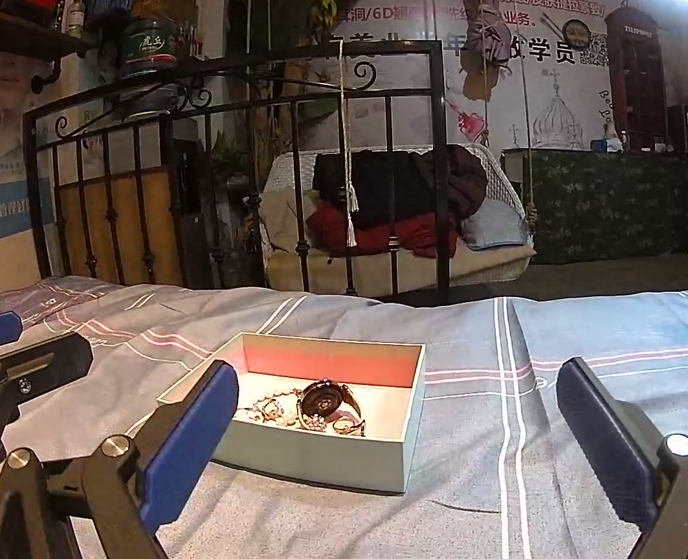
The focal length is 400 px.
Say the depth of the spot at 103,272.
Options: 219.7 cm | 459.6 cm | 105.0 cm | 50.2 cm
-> 105.0 cm
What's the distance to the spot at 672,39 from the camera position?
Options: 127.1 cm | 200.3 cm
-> 200.3 cm
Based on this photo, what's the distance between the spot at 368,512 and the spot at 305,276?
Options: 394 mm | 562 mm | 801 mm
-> 801 mm
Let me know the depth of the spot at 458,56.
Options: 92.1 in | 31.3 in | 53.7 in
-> 92.1 in
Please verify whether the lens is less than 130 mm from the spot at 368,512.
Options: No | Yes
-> No
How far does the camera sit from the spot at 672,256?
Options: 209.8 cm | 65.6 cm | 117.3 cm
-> 209.8 cm
